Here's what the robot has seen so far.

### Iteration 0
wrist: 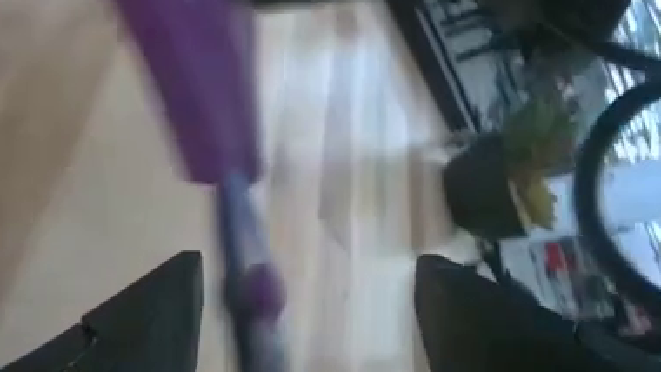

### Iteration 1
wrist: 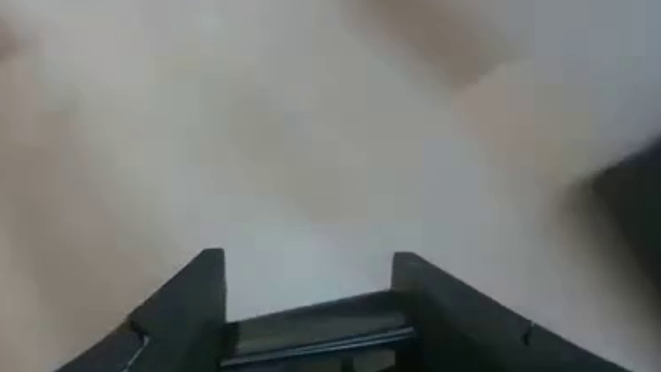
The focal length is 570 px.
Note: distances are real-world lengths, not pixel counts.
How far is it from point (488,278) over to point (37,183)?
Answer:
Close to 12.2 cm.
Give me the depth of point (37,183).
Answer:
Close to 14.2 cm.
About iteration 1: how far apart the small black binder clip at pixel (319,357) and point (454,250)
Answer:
I'd say 8.0 cm.
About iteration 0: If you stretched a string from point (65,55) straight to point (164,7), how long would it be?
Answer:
approx 6.2 cm
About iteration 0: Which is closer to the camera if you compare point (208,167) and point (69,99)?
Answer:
Point (208,167) is nearer.
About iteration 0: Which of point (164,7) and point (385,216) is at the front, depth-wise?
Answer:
Point (164,7) is closer to the camera.
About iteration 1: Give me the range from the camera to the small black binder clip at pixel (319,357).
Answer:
Roughly 8.4 cm from the viewpoint.
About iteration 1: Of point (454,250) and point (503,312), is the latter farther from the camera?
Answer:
nope
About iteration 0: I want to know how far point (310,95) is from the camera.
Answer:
Depth: 29.6 cm.
